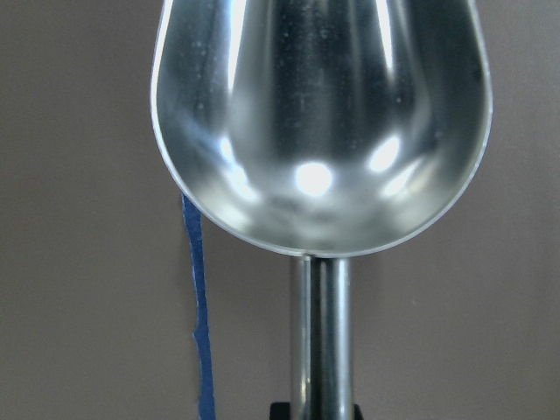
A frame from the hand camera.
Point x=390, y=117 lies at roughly 14 centimeters from the camera.
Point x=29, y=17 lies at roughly 22 centimeters from the camera.
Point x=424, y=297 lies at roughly 23 centimeters from the camera.
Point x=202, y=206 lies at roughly 12 centimeters from the camera.
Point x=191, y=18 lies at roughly 13 centimeters from the camera.
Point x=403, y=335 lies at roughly 23 centimeters from the camera.
